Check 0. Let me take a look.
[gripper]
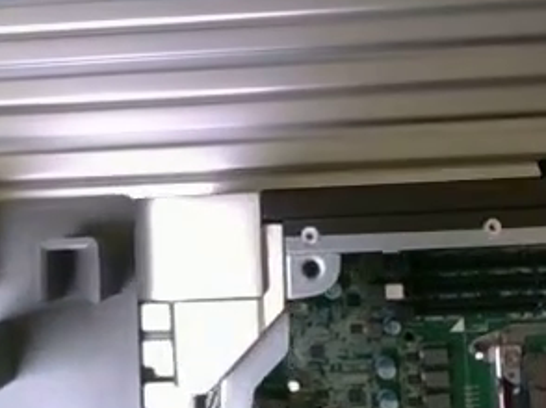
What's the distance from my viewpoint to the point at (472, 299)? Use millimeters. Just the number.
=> 351
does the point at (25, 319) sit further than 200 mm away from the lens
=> yes
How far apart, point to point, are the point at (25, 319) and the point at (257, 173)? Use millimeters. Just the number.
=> 139
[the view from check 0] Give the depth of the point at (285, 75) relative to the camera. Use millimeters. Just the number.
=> 375
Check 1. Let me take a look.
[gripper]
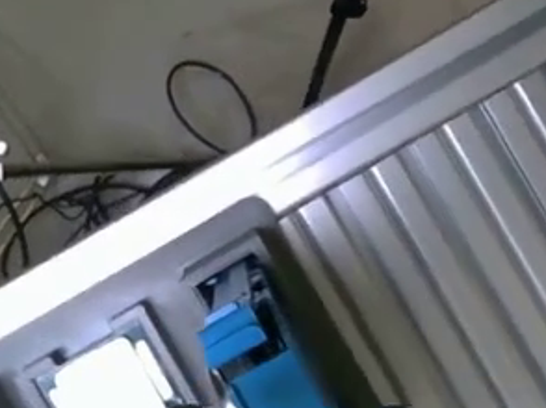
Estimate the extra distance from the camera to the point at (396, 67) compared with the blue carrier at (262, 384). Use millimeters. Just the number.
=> 156
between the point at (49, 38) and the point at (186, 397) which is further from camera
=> point at (49, 38)
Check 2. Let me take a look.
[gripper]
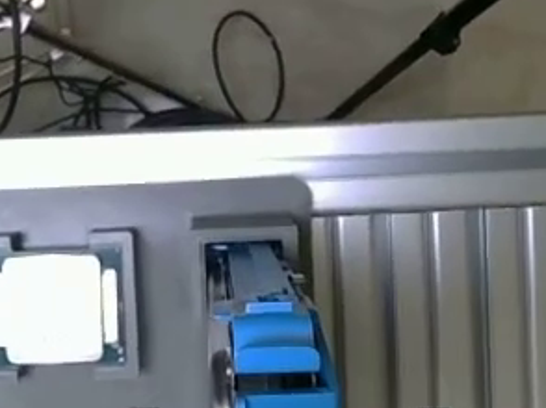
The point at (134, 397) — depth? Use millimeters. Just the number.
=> 301
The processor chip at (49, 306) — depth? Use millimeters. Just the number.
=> 281
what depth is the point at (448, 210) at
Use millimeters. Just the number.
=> 309
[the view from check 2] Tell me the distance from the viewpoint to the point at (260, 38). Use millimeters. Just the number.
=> 1100
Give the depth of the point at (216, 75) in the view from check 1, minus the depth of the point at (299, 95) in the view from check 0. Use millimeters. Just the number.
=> 776
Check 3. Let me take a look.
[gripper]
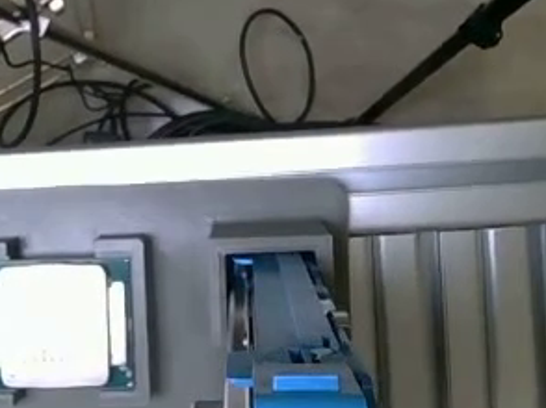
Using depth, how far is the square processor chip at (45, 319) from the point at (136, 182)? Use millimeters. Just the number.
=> 56
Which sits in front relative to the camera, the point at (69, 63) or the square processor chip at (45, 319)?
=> square processor chip at (45, 319)
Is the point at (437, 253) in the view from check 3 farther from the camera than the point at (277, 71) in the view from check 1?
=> no
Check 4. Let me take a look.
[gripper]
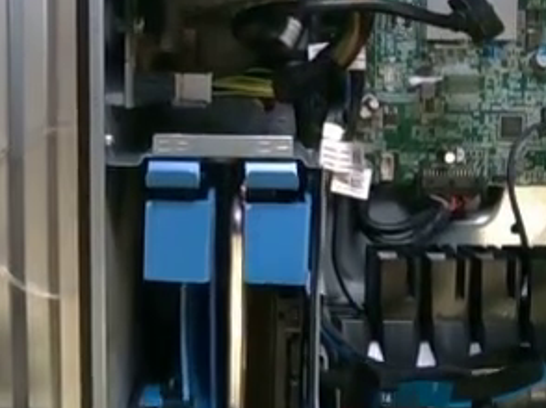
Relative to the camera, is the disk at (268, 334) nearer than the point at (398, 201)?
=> yes
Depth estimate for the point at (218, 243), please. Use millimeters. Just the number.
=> 249
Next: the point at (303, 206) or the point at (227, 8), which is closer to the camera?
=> point at (303, 206)
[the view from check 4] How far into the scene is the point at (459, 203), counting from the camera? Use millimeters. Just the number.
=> 373
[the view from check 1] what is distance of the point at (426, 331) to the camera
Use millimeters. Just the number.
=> 355
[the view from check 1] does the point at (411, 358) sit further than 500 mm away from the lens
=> no
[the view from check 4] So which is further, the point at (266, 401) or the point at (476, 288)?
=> point at (476, 288)
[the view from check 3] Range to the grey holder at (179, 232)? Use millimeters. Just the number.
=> 261
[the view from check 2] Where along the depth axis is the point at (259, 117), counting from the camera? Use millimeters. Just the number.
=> 1107
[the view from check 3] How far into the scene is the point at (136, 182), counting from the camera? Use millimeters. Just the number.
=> 260
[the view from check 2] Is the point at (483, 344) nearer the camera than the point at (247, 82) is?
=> yes
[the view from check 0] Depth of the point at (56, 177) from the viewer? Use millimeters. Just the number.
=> 375
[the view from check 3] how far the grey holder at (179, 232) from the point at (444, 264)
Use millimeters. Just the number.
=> 97
